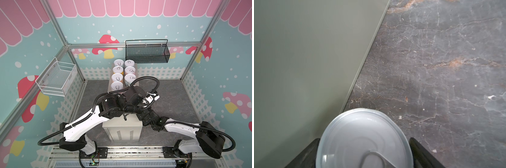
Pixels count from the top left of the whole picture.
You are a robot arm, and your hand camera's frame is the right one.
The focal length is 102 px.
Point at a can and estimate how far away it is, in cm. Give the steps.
Position in the image: (363, 141)
Opposite edges: (318, 145), (409, 145)
Apparent size = 409 − 318 = 91 px
Physical size ≈ 7.2 cm
Depth = focal length × physical size ÷ apparent size = 102 × 7.2 ÷ 91 = 8.1 cm
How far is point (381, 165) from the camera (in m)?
0.078
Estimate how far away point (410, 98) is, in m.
0.141
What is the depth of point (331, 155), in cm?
8.0
